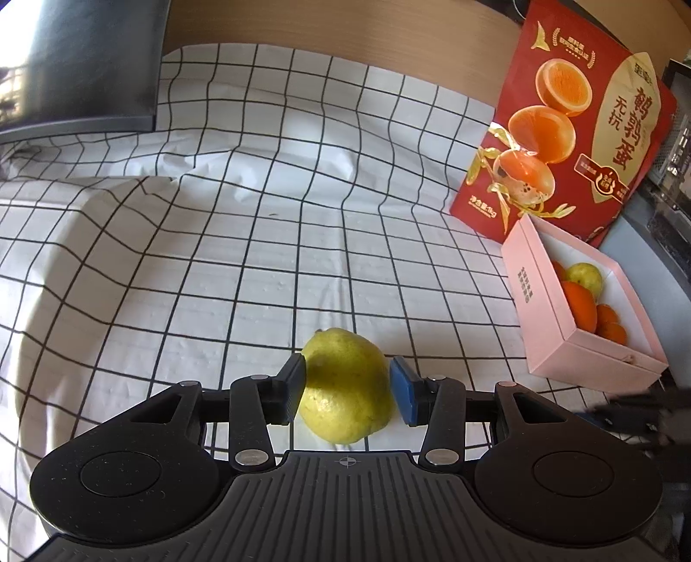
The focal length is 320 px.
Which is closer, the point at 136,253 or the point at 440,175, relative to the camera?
the point at 136,253

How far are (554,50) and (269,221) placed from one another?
389 millimetres

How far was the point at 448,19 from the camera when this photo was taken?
0.283 metres

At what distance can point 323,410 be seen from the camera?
145 mm

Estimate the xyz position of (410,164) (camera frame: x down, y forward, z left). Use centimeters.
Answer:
(-15.1, 38.0, -8.0)

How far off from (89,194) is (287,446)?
268mm

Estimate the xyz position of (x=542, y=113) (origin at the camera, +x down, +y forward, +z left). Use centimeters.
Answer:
(-20.1, 28.8, -23.0)

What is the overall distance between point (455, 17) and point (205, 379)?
46.2cm

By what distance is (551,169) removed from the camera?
320mm

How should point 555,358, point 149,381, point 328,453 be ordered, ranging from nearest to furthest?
point 328,453 < point 149,381 < point 555,358

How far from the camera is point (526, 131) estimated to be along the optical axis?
0.311 meters

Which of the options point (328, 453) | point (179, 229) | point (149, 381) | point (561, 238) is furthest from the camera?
point (561, 238)

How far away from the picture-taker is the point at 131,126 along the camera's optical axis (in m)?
0.224

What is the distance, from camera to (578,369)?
0.240 metres

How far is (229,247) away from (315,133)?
0.523 feet

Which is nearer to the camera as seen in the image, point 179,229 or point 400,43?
point 179,229

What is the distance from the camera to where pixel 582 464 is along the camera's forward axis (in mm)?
48

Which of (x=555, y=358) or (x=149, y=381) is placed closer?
(x=149, y=381)

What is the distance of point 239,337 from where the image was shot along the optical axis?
0.219 meters

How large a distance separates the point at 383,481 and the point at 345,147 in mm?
345

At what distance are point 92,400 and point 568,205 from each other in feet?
1.712

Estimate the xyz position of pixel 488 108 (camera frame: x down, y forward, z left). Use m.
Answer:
(-0.243, 0.364, -0.195)

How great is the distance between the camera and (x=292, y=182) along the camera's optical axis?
33.4 cm
